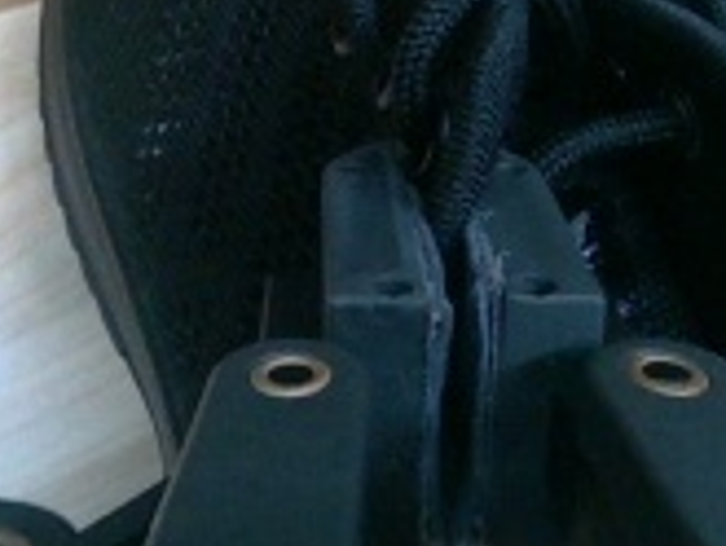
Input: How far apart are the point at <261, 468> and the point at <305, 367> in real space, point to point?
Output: 13 mm.
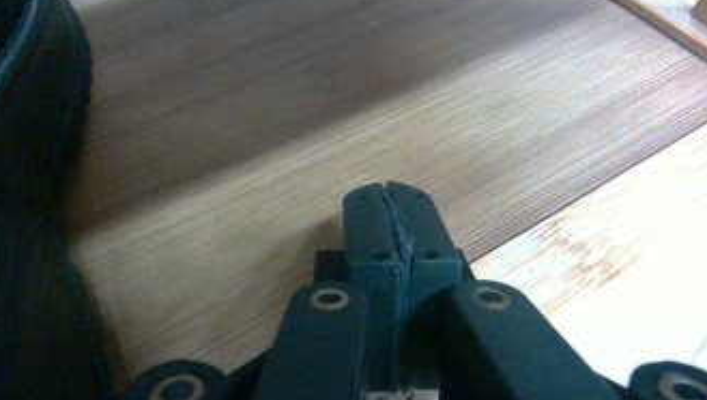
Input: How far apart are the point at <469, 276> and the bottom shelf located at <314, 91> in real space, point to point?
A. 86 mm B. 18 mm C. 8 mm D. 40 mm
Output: A
